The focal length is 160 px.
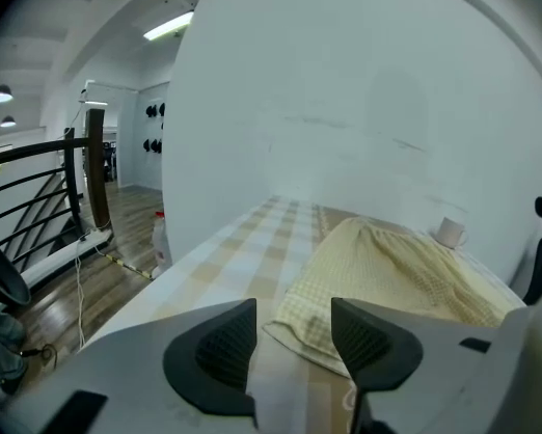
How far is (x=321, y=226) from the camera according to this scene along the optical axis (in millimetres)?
354

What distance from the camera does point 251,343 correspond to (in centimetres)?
8.6

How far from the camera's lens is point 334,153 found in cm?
47.3

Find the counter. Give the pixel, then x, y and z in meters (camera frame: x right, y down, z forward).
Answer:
(256, 237), at (-0.025, 0.035, 0.273)

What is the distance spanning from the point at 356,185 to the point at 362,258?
327 mm

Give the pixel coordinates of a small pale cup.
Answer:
(450, 233)

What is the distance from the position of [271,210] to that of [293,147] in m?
0.245

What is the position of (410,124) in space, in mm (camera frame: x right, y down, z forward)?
(456, -326, 364)

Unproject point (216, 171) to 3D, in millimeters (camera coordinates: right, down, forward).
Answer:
(-218, -180, 609)

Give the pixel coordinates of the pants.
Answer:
(393, 269)

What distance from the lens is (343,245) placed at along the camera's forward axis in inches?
10.74

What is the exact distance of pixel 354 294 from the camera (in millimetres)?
164

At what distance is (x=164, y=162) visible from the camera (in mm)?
668

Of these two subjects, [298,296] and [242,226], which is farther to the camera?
[242,226]

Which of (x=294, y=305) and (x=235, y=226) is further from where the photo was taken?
(x=235, y=226)

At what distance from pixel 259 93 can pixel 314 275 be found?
23.38 inches

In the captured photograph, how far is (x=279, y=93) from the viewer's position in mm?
461

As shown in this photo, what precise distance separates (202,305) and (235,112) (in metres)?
0.609

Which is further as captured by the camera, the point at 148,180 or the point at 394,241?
the point at 148,180

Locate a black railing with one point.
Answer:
(96, 169)

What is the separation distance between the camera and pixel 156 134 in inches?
107.10
